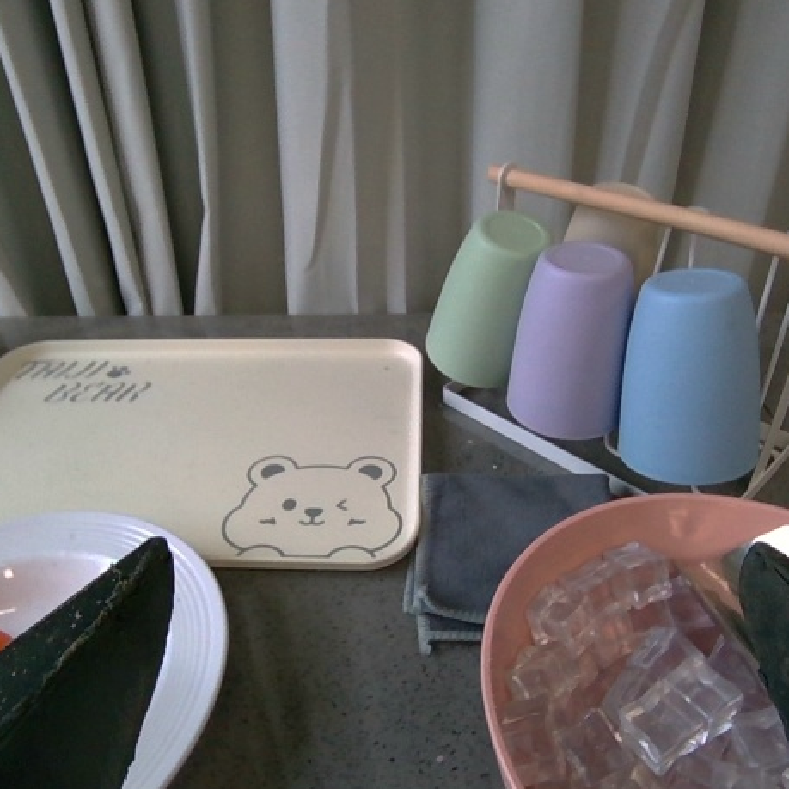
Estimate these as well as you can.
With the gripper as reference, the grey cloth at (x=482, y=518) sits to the right.
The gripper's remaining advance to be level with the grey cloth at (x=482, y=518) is 0.257 metres.
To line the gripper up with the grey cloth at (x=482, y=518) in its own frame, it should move 0.041 metres to the right and 0.202 metres down.
